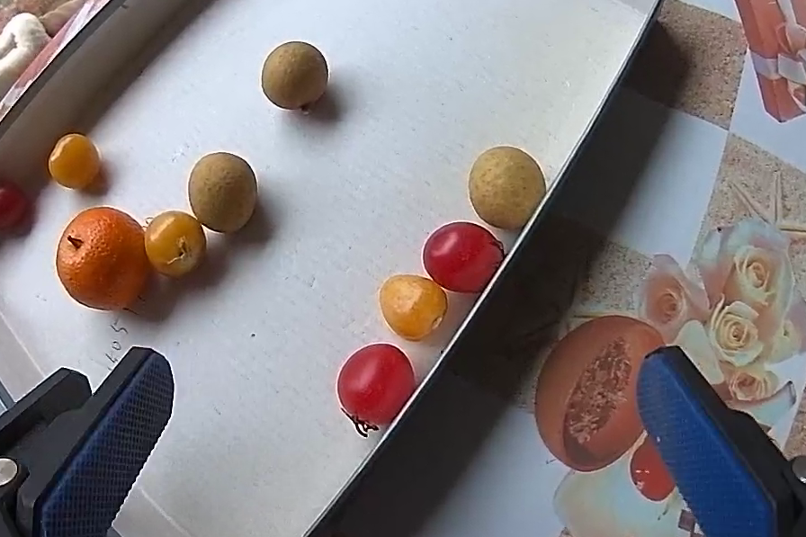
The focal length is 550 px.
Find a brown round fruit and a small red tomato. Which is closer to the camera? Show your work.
Brown round fruit: at (293, 74), depth: about 19.9 cm
Small red tomato: at (463, 256), depth: about 16.7 cm
Comparison: 16.7 < 19.9
Closer to the camera: small red tomato
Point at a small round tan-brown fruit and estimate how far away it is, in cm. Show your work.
Pixel: (224, 183)
Endpoints: (223, 152), (223, 231)
Span in the image = 231 - 152 = 79 px
Physical span: about 2.7 cm
Depth = focal length * physical span / span in the image = 550 * 2.7 / 79 = 18.8 cm
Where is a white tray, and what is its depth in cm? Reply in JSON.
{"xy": [473, 17], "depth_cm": 23.1}
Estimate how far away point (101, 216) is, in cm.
17.5
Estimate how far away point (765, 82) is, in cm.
20.4
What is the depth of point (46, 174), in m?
0.221
